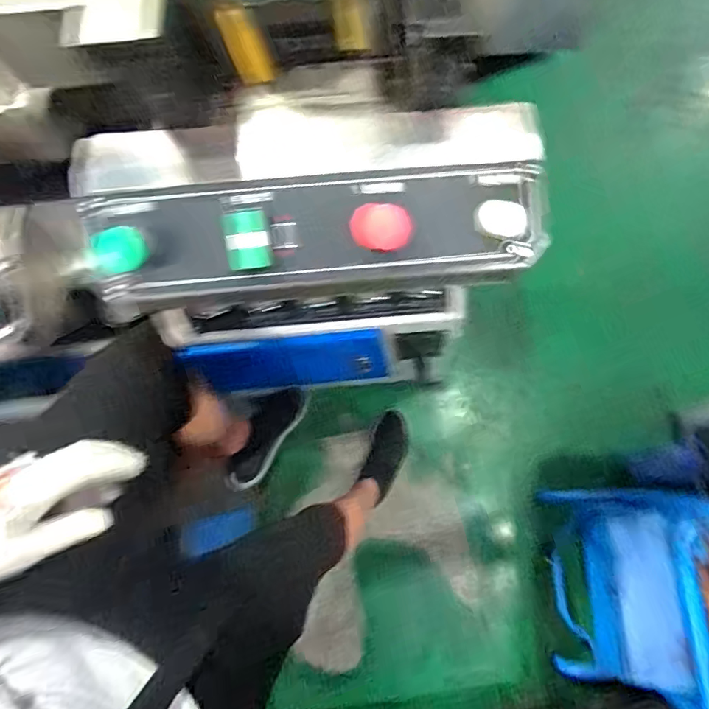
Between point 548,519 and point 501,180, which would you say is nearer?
point 501,180

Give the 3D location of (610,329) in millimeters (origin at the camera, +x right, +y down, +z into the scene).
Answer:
(696, -68, 1185)

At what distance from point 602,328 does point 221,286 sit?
109.1cm

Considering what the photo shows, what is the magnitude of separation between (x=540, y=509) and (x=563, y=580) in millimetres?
158

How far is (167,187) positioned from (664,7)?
192.1 centimetres

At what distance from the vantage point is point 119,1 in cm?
38.5

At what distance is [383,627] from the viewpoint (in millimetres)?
1207

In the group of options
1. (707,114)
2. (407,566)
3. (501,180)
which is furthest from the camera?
(707,114)

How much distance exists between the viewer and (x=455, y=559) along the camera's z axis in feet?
3.986

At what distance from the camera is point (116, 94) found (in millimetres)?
478

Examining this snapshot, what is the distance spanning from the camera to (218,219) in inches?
16.99

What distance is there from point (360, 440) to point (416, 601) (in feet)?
1.359

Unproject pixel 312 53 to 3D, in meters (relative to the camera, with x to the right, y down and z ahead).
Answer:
(-0.038, -0.285, 0.425)

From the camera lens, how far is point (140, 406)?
788mm

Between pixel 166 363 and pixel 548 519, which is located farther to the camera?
pixel 548 519

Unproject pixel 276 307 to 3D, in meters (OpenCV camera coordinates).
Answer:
(-0.112, -0.074, 0.722)

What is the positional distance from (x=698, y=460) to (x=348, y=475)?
0.835 meters

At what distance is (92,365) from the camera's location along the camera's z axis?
2.417 feet

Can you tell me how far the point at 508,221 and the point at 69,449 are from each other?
1.496 feet

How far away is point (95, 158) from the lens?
1.477 ft

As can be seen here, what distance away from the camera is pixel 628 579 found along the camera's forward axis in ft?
3.255

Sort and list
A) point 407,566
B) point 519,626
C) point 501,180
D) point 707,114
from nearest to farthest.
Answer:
point 501,180, point 519,626, point 407,566, point 707,114

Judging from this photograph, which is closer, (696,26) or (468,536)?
(468,536)
